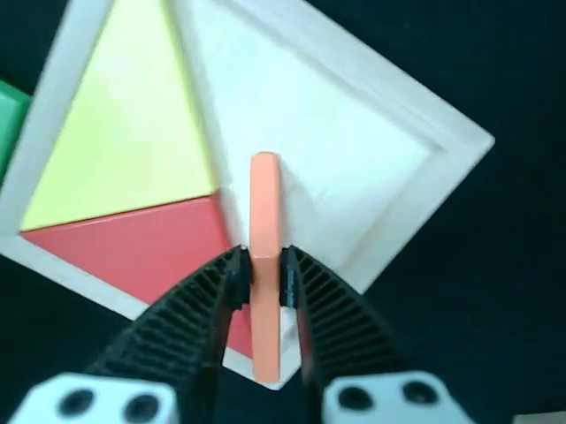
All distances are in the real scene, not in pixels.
What is the distance between point 46,281 and point 310,321, measured point to point? Roughly is fine.
approx 11 centimetres
depth check: point 310,321 vs point 46,281, which is farther
The more distant is point 46,281.
What is the true 3D distance from point 195,102 to point 34,215? Roughly is fine.
Roughly 7 centimetres in a straight line.
camera to point 78,379 distance pls
Roughly is fine.
Close to 8 centimetres.
Depth of point 112,124 from the viewer? Roughly is fine.
Roughly 13 centimetres.
Guess how far point 34,215 is from the lens. Roughly is fine.
About 14 centimetres.
Give me the range from the camera to point 432,174. Roughly is fine.
Depth: 13 centimetres.
